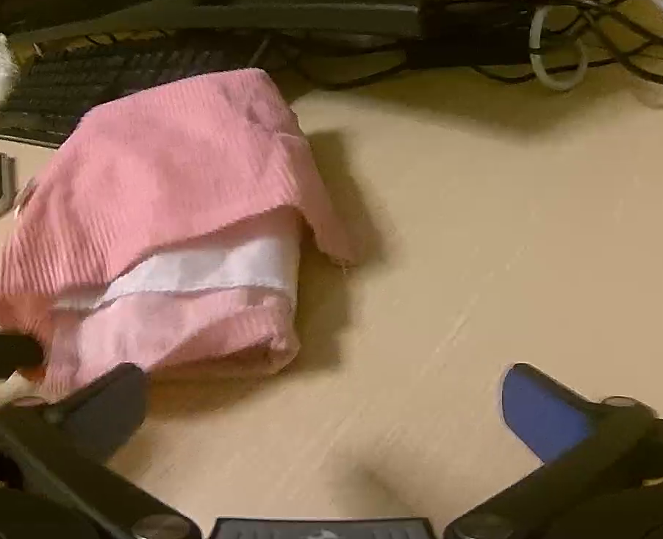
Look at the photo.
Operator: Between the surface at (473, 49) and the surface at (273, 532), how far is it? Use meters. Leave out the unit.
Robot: 0.416
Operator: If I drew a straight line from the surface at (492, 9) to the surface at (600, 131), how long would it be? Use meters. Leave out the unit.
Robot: 0.150
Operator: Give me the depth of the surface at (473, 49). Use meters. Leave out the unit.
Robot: 0.401
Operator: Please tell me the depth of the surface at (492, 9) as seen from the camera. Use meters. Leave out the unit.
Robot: 0.392
